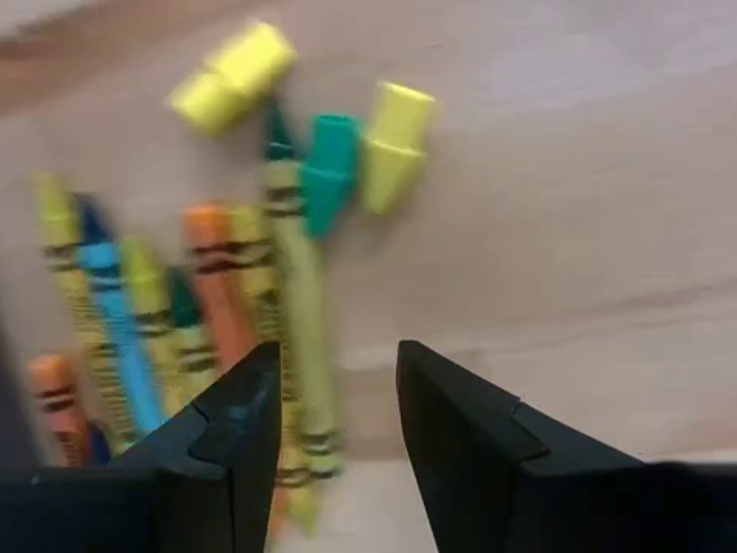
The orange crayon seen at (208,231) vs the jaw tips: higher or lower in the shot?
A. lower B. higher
B
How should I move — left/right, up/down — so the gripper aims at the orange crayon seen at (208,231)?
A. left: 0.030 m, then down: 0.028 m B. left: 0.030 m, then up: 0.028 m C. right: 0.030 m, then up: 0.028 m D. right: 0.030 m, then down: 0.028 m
B
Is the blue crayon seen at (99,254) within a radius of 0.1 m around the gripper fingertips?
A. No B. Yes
B
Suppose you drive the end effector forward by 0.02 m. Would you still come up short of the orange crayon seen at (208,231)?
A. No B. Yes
A
